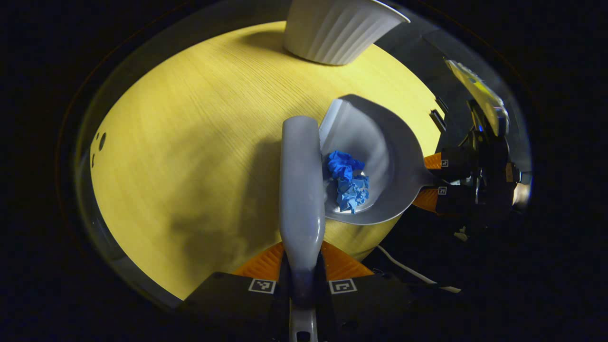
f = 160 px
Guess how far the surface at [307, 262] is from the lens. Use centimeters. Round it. 9 cm
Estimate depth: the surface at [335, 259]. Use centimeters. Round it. 10 cm
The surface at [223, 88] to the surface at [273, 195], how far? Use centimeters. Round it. 19 cm
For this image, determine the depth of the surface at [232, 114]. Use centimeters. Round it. 17 cm
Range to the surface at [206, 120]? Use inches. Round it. 6 in
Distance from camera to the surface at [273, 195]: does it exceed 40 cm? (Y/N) N
